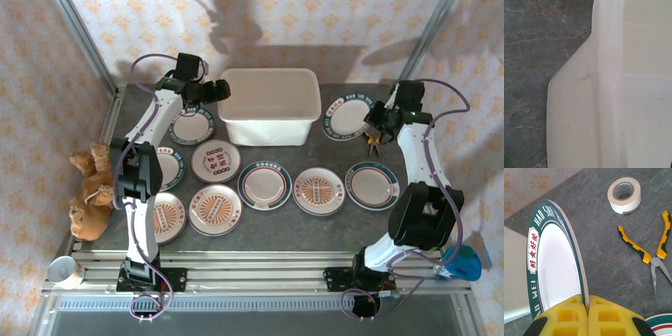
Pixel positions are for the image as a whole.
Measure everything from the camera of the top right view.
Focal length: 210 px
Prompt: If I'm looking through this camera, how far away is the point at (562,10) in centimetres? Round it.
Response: 30cm

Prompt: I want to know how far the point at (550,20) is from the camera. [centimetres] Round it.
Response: 29cm

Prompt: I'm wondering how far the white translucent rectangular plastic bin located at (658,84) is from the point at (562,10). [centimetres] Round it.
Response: 19cm

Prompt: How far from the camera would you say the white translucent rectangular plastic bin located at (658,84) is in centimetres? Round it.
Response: 35cm

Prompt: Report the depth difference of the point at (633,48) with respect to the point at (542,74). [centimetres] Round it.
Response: -4cm

